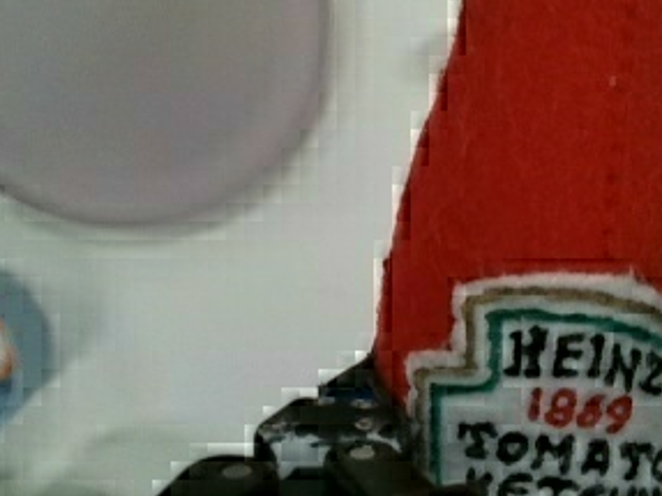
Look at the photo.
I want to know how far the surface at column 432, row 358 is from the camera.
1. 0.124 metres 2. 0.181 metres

1

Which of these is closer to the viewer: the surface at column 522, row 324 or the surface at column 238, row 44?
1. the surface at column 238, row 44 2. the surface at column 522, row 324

2

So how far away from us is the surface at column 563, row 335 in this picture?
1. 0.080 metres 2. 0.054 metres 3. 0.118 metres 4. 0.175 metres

3

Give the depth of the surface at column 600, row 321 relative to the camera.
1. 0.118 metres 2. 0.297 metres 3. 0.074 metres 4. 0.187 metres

1

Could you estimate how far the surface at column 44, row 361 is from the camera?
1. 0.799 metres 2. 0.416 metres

2

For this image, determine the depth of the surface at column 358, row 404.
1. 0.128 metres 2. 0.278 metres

1

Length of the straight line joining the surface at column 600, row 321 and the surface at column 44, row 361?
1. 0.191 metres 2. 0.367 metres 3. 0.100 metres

2

